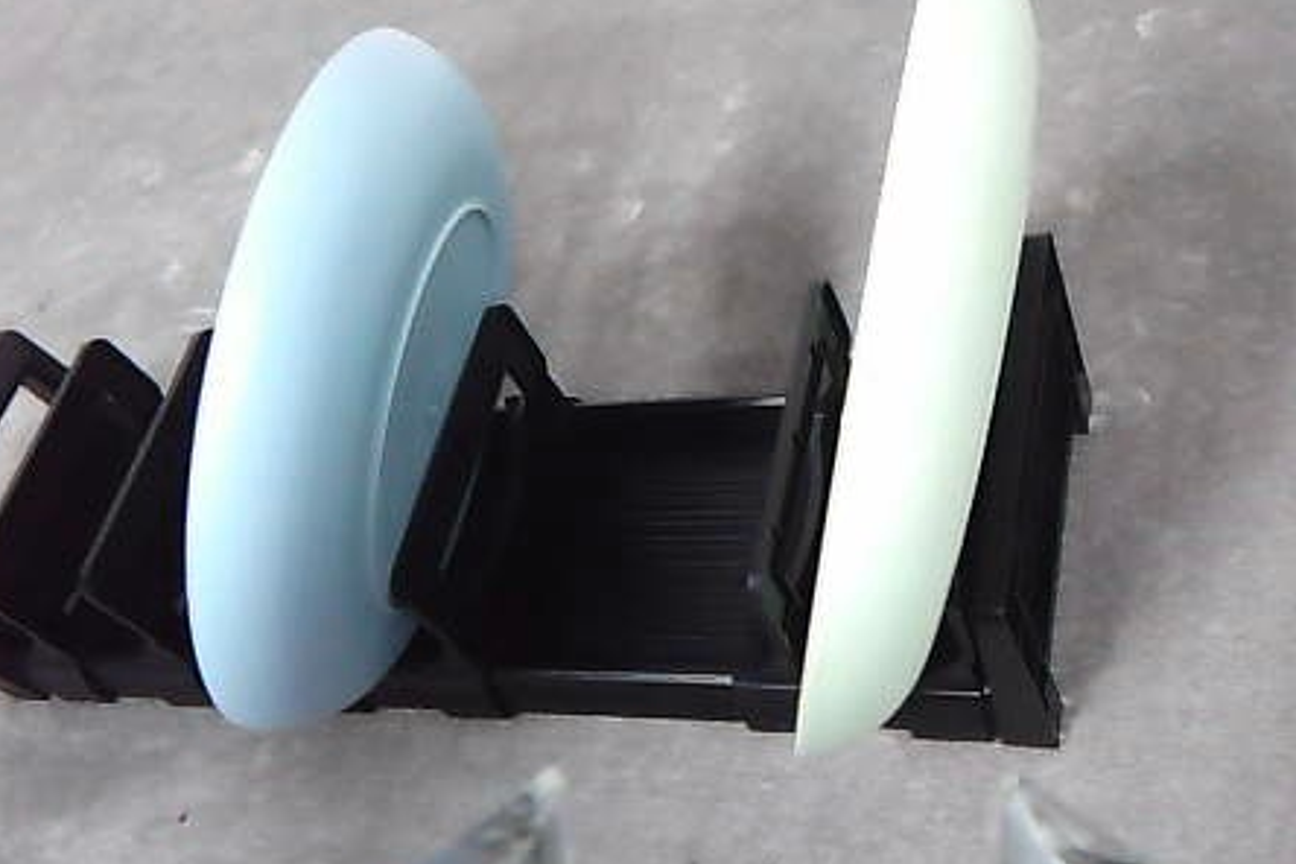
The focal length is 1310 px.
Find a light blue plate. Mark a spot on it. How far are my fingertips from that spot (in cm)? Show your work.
Where the fingertips would meet: at (784, 818), depth ≈ 13.4 cm
Light blue plate: at (369, 264), depth ≈ 31.0 cm
Forward = object depth − fingertip depth = 31.0 − 13.4 = 17.6 cm
Right of the fingertips ≈ -9.8 cm
Down from the fingertips ≈ -9.7 cm
Straight-line distance = √(forward² + right² + down²) = √(17.6² + (-9.8)² + (-9.7)²) = 22.4 cm
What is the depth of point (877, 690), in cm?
28.0
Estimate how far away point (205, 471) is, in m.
0.289
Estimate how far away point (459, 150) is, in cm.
35.7
